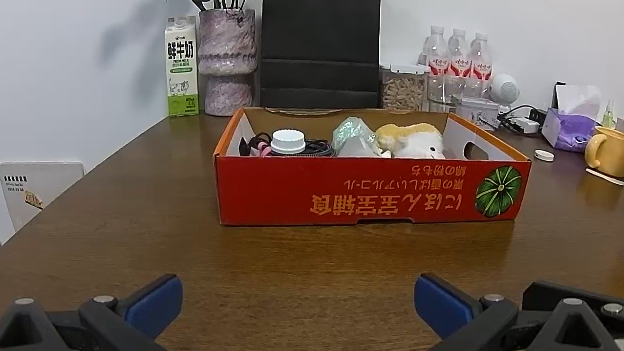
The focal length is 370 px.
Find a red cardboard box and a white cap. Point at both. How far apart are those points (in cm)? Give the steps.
Red cardboard box: pixel (479, 182), depth ≈ 34.7 cm
White cap: pixel (287, 140), depth ≈ 42.8 cm
Gap across the image ≈ 20.8 cm
Depth gap = 42.8 - 34.7 = 8.1 cm
Distance = √(gap across the image² + depth gap²) = √(20.8² + 8.1²) = 22.3 cm
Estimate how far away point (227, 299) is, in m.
0.262
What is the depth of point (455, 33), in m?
0.804
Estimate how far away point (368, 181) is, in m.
0.340
